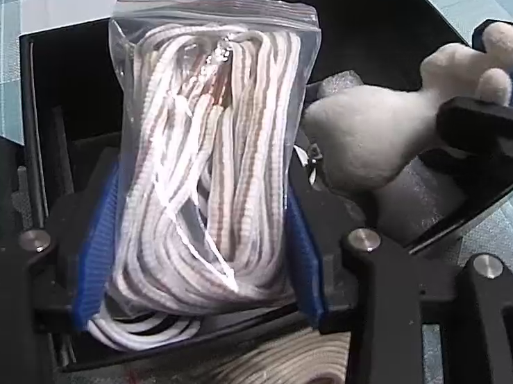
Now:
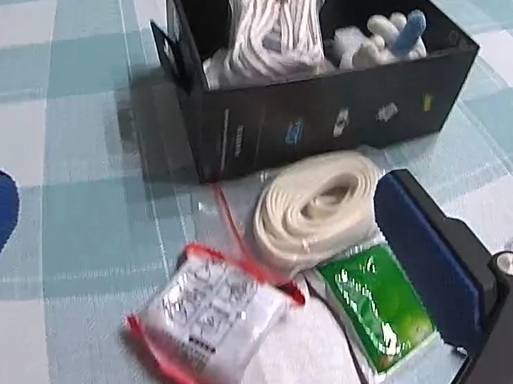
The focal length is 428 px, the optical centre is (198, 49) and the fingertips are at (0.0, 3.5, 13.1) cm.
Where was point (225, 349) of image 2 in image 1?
out of view
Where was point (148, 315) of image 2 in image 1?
out of view
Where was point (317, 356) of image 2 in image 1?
out of view
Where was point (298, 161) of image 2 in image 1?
[251, 347]
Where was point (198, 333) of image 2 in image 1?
out of view
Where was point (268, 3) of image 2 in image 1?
[195, 112]
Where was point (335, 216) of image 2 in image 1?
out of view
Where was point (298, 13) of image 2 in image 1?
[250, 140]
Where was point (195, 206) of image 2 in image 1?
out of view
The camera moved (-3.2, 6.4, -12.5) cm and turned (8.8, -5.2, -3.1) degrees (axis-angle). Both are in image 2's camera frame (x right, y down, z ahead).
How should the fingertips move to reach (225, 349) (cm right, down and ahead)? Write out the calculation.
In image 1: out of view, so can't triangulate
Estimated depth ≈ 13.7 cm
Right of the camera ≈ 1.1 cm
Down from the camera ≈ 11.8 cm
Offset = (right, down, depth) - fingertips = (1.1, 11.8, 13.7) - (0.0, 3.5, 13.1) = (1.1, 8.3, 0.6) cm
If I closed now, would that point be between the fingertips? no
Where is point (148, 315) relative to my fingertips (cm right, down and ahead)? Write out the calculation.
In image 1: out of view, so can't triangulate
Estimated depth ≈ 15.1 cm
Right of the camera ≈ -2.1 cm
Down from the camera ≈ 11.0 cm
Offset = (right, down, depth) - fingertips = (-2.1, 11.0, 15.1) - (0.0, 3.5, 13.1) = (-2.1, 7.5, 2.0) cm
If I closed now, would that point be between the fingertips? no
